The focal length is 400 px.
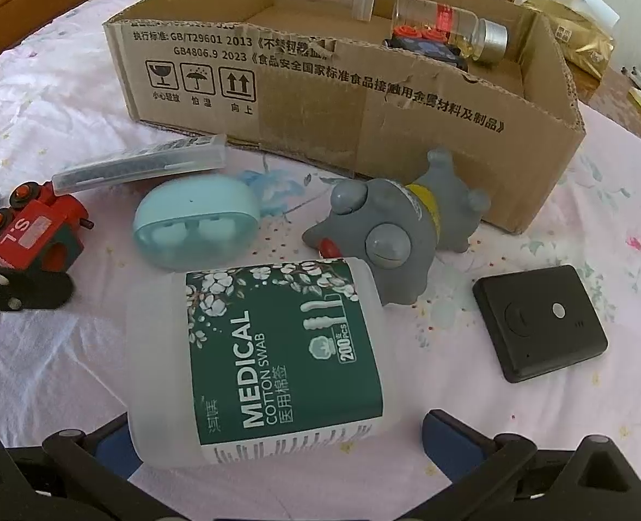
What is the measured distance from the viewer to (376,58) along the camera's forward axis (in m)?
0.16

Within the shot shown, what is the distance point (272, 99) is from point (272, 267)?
0.10 metres

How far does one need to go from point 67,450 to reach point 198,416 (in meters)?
0.04

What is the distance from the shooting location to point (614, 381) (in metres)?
0.16

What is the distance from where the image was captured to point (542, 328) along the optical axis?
166 mm

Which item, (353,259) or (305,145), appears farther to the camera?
(305,145)

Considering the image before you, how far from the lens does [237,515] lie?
12.1 cm

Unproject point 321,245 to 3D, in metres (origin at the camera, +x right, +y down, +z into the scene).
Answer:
(0.000, -0.006, 0.171)

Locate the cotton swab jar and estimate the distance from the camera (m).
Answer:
(257, 363), 0.114 m

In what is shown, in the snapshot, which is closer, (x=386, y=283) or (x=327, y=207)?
(x=386, y=283)

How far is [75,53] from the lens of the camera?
0.31 m

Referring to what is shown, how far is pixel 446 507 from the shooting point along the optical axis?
58 mm

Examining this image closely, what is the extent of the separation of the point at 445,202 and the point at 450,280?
1.56 inches

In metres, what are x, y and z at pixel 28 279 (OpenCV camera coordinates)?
(-0.119, 0.004, 0.135)

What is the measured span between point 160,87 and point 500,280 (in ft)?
0.69

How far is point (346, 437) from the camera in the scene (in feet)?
0.38

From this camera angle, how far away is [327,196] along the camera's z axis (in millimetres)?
209
